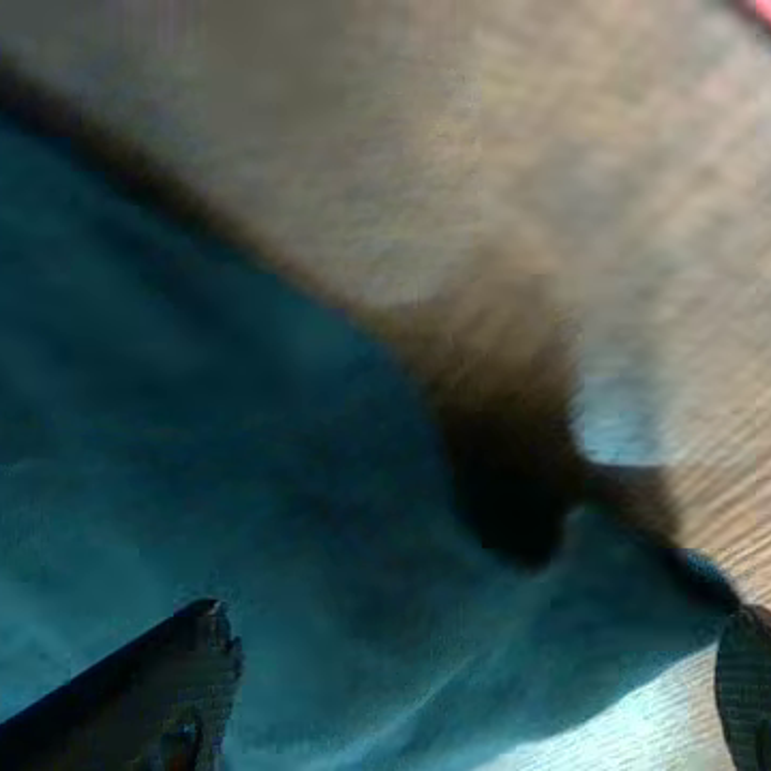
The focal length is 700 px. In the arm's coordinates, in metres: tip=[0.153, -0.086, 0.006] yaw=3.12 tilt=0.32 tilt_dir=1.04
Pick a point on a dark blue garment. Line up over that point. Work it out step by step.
Dark blue garment: pixel (112, 437)
Spot straight below the gripper: (494, 529)
Gap right in the picture ~ -0.061 m
Gap up in the picture ~ 0.011 m
Picture right, in the arm's axes = (cos(yaw), sin(yaw)) = (cos(3.12), sin(3.12)) = (-1.000, 0.022)
Picture up, in the arm's axes = (-sin(yaw), cos(yaw)) = (-0.022, -1.000)
Move = gap right * picture right + gap up * picture up = -0.061 * (-1.000, 0.022) + 0.011 * (-0.022, -1.000) = (0.061, -0.012) m
Target = tip + move = (0.153, -0.086) + (0.061, -0.012) = (0.214, -0.098) m
Distance to move = sqrt(0.061**2 + (-0.012)**2) = 0.062 m
Already lined up (within 0.02 m)? 0.062 >= 0.02, so no
